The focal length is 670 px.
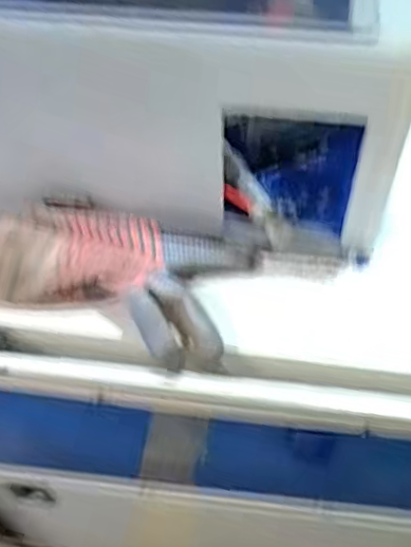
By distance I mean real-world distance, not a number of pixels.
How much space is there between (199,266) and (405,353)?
160mm

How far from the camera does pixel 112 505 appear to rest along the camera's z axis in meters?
1.324

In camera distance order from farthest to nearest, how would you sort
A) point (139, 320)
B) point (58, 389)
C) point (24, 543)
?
point (24, 543)
point (58, 389)
point (139, 320)

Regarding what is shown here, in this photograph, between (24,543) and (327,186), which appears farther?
(24,543)

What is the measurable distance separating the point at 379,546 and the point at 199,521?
1.259ft

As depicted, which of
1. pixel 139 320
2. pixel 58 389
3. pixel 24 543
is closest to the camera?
pixel 139 320

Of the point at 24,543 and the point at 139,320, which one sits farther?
the point at 24,543

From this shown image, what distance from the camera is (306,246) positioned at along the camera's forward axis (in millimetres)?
512

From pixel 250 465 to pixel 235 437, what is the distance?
0.209 ft

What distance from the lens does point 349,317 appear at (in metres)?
0.491

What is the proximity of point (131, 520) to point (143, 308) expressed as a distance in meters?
1.008

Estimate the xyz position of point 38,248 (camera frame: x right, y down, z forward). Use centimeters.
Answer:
(-11.9, -1.8, 48.2)

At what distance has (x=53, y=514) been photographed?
1.235 meters

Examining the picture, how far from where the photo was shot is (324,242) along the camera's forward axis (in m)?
0.513

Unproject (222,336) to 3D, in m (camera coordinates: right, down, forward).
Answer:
(0.012, 0.044, 0.472)

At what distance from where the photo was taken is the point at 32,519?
122.6 centimetres

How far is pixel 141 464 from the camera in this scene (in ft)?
4.418

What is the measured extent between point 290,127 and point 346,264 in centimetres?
13.2

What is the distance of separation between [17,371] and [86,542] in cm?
92.1

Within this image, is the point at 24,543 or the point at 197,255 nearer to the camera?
the point at 197,255

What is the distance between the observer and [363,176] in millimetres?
440

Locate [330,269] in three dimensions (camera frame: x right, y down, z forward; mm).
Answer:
(94, -3, 506)

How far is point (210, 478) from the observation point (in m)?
1.325
